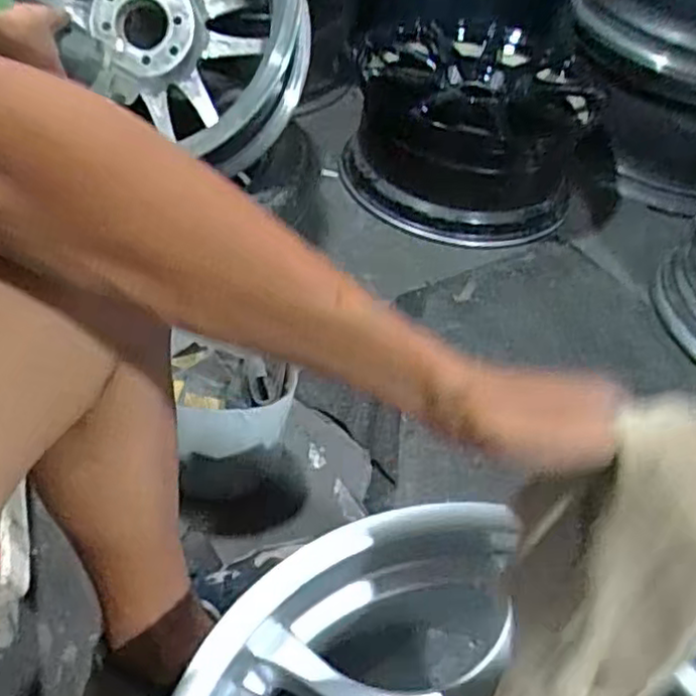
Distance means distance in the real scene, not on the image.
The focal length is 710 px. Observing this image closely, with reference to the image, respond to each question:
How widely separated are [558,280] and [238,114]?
60.0 cm

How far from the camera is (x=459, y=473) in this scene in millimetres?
853

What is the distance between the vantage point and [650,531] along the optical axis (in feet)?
1.196

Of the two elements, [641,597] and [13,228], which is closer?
[13,228]

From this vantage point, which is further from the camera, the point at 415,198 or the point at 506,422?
the point at 415,198

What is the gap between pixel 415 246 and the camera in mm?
1265

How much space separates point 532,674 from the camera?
0.423 m

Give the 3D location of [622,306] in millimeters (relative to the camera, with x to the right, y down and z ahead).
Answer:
(434, -65, 1120)

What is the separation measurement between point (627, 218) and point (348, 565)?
40.50 inches

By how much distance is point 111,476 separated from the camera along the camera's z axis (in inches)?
17.93

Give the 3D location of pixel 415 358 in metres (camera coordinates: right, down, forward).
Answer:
(0.033, 0.005, 0.343)

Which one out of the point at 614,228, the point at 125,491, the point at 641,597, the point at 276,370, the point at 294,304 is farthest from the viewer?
the point at 614,228

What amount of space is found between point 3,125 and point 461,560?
0.455 meters

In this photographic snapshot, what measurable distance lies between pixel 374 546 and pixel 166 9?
0.987 m

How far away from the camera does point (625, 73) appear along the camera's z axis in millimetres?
1218

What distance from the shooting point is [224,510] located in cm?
79.9

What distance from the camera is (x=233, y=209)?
1.014 feet

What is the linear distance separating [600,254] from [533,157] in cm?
19.4

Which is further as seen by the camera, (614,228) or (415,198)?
(614,228)

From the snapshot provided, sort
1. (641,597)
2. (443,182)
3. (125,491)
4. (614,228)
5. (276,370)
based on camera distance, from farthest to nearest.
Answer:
(614,228)
(443,182)
(276,370)
(125,491)
(641,597)

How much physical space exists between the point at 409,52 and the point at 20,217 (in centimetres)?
123.8

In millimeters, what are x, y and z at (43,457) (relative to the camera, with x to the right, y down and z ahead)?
(-186, 67, 434)

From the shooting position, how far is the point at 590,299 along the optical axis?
1140 millimetres
